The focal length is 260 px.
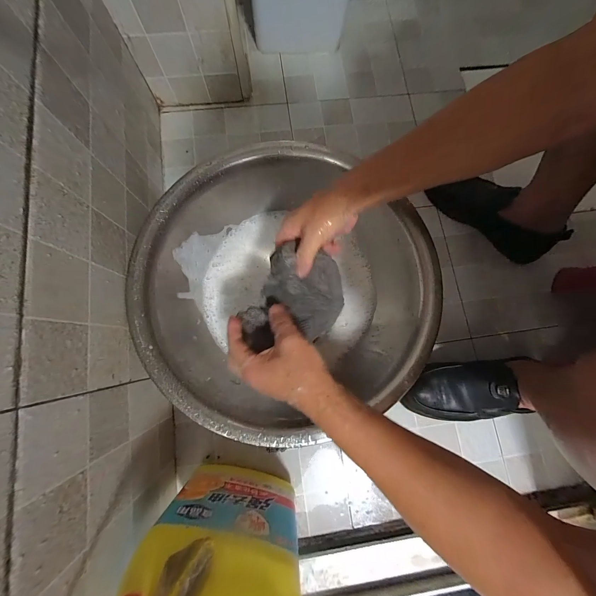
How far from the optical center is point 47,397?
241 mm

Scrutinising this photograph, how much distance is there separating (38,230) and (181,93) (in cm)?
49.8

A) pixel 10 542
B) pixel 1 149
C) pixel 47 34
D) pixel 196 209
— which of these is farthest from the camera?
pixel 196 209

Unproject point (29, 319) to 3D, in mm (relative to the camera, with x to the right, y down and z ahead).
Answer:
(-240, 19, 234)

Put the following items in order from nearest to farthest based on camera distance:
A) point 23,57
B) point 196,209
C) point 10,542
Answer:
point 10,542, point 23,57, point 196,209

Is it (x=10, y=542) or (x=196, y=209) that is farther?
(x=196, y=209)

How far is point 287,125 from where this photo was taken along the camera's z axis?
0.634m

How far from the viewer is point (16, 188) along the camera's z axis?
0.768 ft

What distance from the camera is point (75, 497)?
0.255 m

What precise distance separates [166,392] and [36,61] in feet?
1.294

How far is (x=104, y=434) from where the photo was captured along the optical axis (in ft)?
1.000

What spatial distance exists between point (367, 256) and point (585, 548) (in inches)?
17.14

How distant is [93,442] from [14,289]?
0.584ft

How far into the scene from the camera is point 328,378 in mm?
275

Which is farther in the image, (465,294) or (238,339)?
(465,294)

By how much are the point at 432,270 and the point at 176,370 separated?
42.4cm

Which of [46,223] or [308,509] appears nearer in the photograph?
[46,223]

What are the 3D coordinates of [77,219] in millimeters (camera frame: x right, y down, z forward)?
(-256, -91, 304)

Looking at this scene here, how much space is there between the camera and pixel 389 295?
1.712 ft

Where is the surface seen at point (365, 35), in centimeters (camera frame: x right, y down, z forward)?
(17.1, -66.6, 66.3)

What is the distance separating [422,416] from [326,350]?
216mm

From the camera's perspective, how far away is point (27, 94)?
25.7 cm

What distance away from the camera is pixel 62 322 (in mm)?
267
